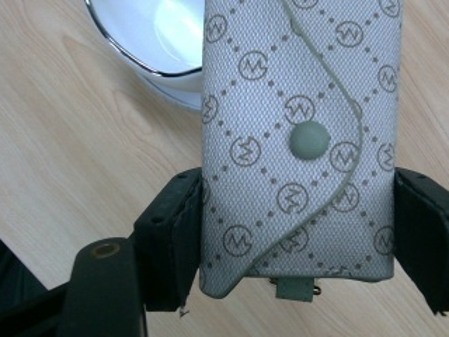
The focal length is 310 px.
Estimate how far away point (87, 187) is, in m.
0.235
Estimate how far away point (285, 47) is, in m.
0.083
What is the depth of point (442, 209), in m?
0.070
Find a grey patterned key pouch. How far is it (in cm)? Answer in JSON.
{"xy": [298, 141], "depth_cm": 8.2}
